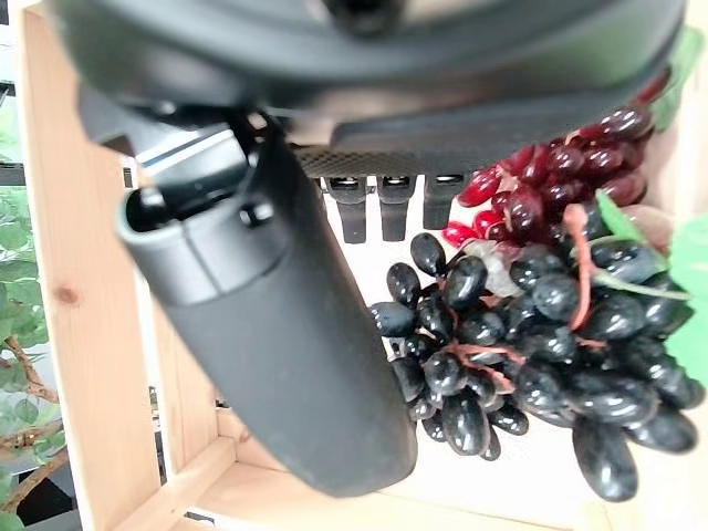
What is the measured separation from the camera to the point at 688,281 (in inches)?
5.34

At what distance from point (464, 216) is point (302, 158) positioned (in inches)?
6.27

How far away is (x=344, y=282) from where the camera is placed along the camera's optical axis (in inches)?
2.93

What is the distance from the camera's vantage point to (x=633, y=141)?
16.8 centimetres

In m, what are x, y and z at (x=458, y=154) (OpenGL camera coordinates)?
(0.022, 0.024, -0.069)

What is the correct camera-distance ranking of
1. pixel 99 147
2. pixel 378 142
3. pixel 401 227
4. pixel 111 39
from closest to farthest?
pixel 111 39 → pixel 378 142 → pixel 401 227 → pixel 99 147

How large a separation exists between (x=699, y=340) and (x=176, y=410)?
351mm

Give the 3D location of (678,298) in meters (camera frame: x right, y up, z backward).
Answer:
(0.134, -0.011, -0.137)

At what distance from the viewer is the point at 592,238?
0.492 ft

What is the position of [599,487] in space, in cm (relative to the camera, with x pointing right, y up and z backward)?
(9.8, -8.6, -13.2)

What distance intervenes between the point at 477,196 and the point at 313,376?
167mm

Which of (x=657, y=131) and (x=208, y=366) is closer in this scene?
(x=208, y=366)

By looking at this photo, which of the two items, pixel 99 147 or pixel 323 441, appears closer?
pixel 323 441

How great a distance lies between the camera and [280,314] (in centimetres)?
6.2

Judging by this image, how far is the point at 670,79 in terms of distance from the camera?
149 mm

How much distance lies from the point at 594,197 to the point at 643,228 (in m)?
0.027

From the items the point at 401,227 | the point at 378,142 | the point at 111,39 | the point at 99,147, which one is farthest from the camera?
the point at 99,147

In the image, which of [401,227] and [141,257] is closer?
[141,257]

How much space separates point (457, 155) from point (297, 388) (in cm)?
6.0

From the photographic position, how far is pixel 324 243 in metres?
0.069

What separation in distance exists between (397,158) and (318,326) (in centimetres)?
4.2

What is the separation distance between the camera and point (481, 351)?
146 millimetres

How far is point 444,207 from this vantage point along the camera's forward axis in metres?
0.143
